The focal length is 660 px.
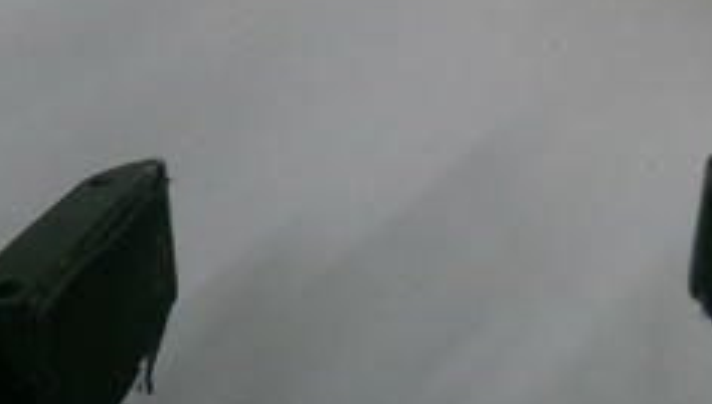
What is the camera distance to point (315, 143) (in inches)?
5.63

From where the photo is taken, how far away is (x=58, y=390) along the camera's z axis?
64 millimetres

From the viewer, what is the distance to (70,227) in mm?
73

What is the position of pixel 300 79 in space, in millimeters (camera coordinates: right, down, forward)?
(-13, -28, 148)

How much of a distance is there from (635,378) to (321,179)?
74mm

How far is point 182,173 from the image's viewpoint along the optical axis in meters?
0.138

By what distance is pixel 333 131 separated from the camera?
145 millimetres

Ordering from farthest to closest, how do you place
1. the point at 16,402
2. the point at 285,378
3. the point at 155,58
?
the point at 155,58 → the point at 285,378 → the point at 16,402

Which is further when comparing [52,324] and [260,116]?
[260,116]

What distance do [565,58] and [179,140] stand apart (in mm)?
93

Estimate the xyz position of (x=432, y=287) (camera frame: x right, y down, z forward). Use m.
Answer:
(0.016, 0.017, 0.134)

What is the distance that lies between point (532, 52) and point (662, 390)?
0.080 m

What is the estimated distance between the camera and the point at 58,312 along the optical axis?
0.210ft

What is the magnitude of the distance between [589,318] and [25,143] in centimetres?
12.2

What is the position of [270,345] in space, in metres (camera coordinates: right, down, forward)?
(-0.016, 0.027, 0.127)

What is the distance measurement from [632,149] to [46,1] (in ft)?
0.460

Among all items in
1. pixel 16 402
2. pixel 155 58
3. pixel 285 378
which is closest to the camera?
pixel 16 402

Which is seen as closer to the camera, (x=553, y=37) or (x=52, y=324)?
(x=52, y=324)

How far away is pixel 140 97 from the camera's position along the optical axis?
0.143 metres

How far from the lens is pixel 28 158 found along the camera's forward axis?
136mm

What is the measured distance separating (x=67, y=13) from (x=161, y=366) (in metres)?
0.084

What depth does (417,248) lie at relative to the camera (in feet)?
0.448
